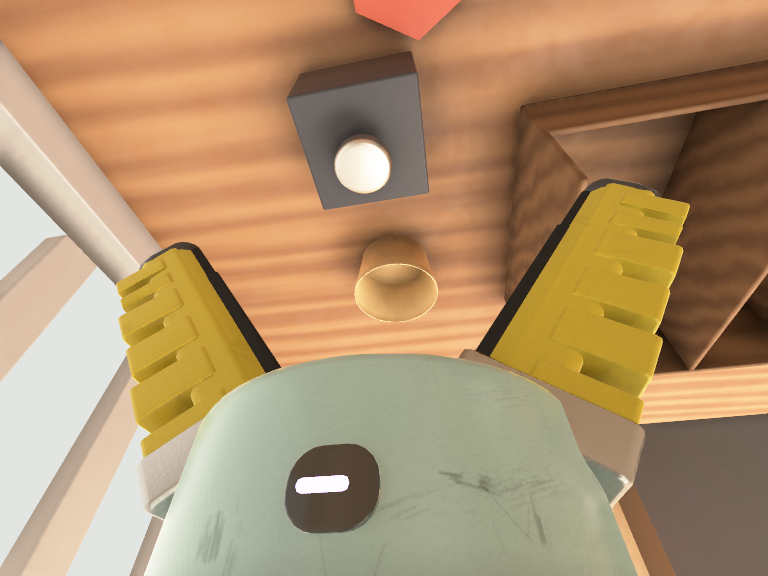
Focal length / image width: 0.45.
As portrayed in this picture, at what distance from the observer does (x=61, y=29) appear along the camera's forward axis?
265 millimetres

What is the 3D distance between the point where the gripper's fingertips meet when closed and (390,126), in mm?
174

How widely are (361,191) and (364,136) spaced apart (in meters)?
0.037

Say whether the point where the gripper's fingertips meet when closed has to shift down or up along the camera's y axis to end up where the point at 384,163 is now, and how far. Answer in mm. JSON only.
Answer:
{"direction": "up", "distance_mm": 73}

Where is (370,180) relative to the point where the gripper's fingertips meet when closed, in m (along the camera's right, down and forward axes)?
(-0.010, -0.064, 0.137)

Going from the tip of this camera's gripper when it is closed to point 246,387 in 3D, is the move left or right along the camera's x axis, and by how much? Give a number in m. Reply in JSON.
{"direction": "left", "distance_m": 0.020}

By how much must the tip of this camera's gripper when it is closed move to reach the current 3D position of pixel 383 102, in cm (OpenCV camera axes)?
(-0.1, -11.5, 12.9)

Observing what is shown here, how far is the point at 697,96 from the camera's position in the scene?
0.855 feet

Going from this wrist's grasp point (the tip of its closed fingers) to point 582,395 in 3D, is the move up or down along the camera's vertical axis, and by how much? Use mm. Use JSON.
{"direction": "down", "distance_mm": 28}

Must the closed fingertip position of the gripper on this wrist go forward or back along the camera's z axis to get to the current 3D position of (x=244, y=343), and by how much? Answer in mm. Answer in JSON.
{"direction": "back", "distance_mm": 39}

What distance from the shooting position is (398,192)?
295 millimetres

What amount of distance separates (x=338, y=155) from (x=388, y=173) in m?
0.036

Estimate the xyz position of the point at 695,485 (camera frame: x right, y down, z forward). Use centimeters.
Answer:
(106.4, 67.4, 123.8)

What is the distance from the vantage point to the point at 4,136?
0.279 meters

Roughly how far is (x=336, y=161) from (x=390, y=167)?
37mm

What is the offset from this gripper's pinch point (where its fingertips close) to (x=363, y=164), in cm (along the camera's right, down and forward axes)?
(-1.5, -7.2, 12.8)

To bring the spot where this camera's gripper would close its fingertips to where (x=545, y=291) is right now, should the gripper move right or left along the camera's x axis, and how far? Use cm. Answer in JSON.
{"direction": "right", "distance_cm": 3.2}

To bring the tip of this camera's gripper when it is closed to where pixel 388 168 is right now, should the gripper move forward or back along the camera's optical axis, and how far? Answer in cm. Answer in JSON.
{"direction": "forward", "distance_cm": 13.1}

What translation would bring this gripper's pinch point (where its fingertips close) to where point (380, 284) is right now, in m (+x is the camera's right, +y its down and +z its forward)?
(-0.005, 0.007, 0.324)

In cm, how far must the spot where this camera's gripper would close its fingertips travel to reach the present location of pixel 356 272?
32.0
